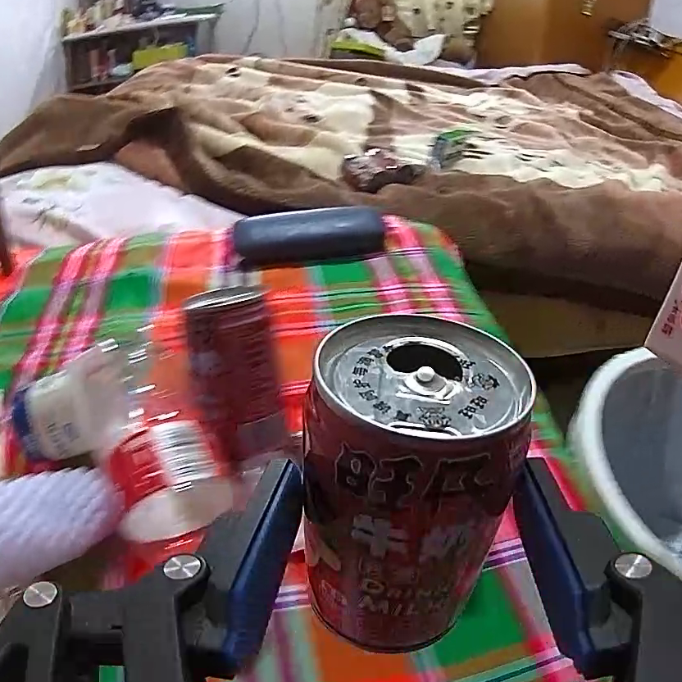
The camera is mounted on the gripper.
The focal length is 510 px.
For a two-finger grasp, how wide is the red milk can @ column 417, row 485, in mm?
I'd put it at 45 mm.
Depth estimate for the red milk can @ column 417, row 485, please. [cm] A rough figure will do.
The depth is 9 cm.
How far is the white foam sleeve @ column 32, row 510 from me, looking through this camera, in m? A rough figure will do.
Around 0.16 m.
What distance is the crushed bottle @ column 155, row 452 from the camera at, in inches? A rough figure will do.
It's 8 in away.
